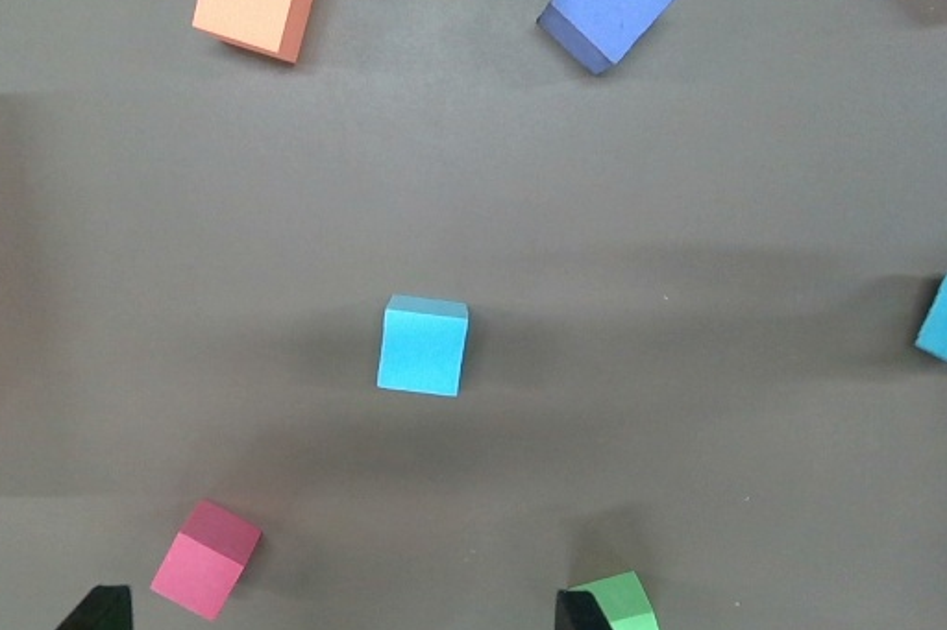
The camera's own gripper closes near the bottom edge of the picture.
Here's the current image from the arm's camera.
horizontal and vertical end effector correction for the blue block at (x=611, y=2) (centimeters; count right and down as positive) = (14.8, -24.7)
the blue block at (x=611, y=2) depth value (centimeters) = 45.2
